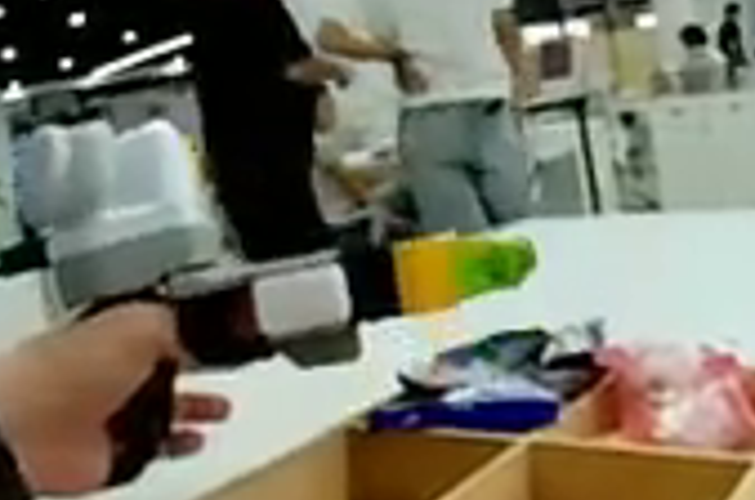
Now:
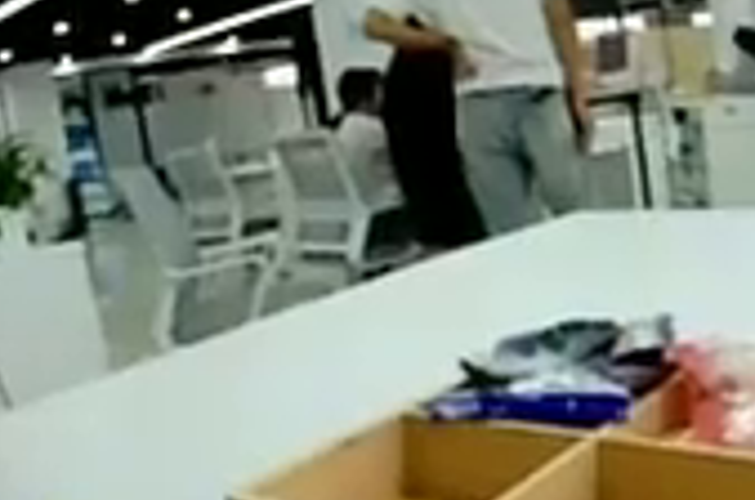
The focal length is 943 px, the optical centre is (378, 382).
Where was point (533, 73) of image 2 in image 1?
[483, 84]
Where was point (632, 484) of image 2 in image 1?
[562, 483]
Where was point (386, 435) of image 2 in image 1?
[329, 447]
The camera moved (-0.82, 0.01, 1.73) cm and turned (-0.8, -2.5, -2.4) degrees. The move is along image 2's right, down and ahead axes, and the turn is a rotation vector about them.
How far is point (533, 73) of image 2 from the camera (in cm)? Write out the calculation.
Same point in image 1: (483, 84)
Lens distortion: too large to triangulate
Depth ≈ 277.8 cm
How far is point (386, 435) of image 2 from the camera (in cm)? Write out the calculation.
Same point in image 1: (329, 447)
Lens distortion: small
Without the rotation = (329, 447) rotated by (0.8, 2.5, 2.4) degrees = (368, 432)
Shift in x = 368 - 386 = -18 px
Pixels from centre = 368 - 378 = -10 px
Depth = (focal length * move right - pixels from centre * move ahead) / shift = (943 * (-0.82) - (-10) * 1.73) / (-18) = (-773.26 - (-17.3)) / (-18) = -755.96 / (-18) = 42.0 cm
